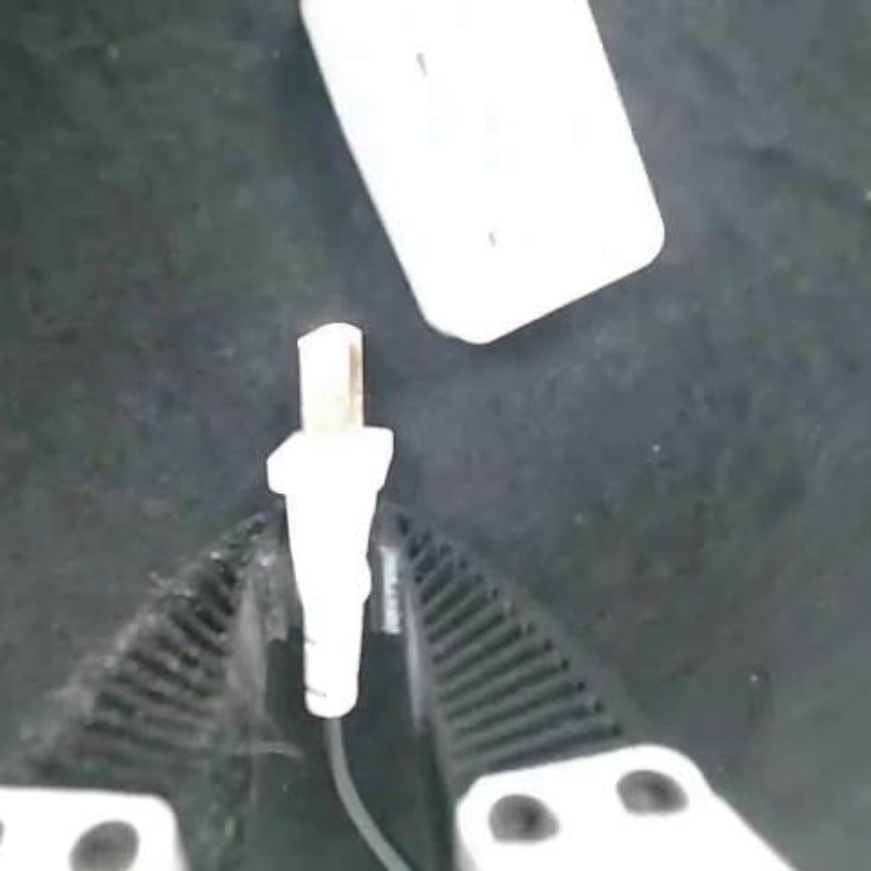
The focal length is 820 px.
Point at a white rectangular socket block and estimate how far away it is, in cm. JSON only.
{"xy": [481, 113], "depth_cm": 9.5}
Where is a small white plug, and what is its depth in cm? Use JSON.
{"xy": [329, 470], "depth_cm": 10.9}
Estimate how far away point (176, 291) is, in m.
0.112
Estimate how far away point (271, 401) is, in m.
0.118
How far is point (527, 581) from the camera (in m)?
0.132
